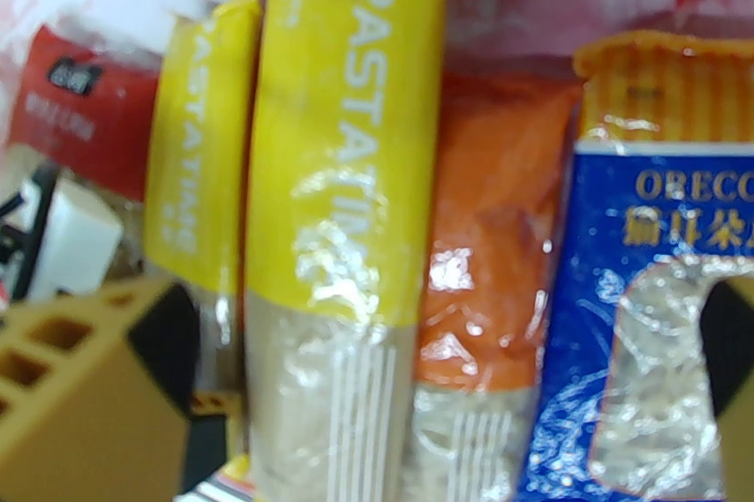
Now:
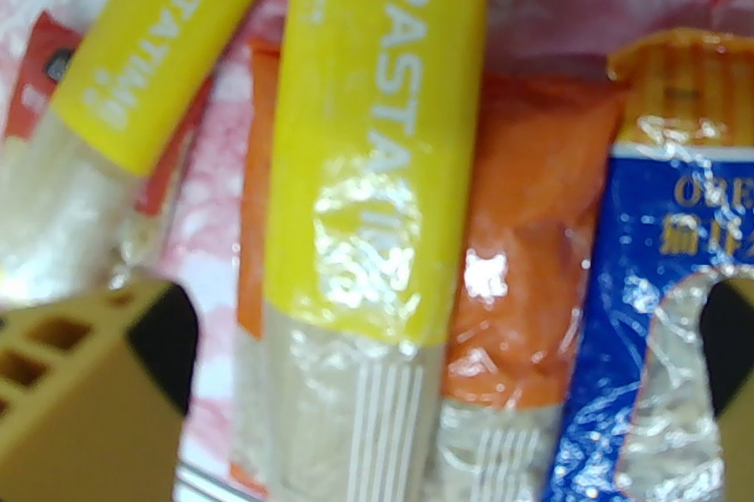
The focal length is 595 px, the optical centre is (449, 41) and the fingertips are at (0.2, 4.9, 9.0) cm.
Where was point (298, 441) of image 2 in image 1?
[280, 426]
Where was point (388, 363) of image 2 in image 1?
[362, 344]
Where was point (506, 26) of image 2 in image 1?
[490, 33]
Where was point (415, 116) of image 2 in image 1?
[381, 108]
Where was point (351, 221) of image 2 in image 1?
[325, 206]
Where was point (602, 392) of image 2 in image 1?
[573, 379]
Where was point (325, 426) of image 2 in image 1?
[305, 410]
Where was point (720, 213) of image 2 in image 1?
[680, 205]
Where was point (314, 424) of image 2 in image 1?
[294, 408]
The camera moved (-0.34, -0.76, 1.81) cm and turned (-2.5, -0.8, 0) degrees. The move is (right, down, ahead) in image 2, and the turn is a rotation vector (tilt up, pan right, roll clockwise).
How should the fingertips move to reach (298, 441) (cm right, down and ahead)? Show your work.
In image 1: (280, 426)
Lens distortion: too large to triangulate
Depth by eye ≈ 21.1 cm
Right of the camera ≈ -6.8 cm
Down from the camera ≈ 18.1 cm
From the fingertips = (right, down, depth) - fingertips = (-6.8, 18.1, 21.1) - (0.2, 4.9, 9.0) = (-7.0, 13.2, 12.1) cm
If I closed now, would that point be between the fingertips? no
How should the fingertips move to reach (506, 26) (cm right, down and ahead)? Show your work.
In image 1: (490, 33)
Lens distortion: small, but the point shifts too little to triangulate reliably
Depth by eye ≈ 28.8 cm
Right of the camera = (x - centre x) · depth / focal length = (506 - 449) · 28.8 / 595 = 2.8 cm
Down from the camera = (y - centre y) · depth / focal length = (26 - 41) · 28.8 / 595 = -0.7 cm
From the fingertips = (right, down, depth) - fingertips = (2.8, -0.7, 28.8) - (0.2, 4.9, 9.0) = (2.6, -5.6, 19.8) cm
If I closed now, would that point be between the fingertips? no
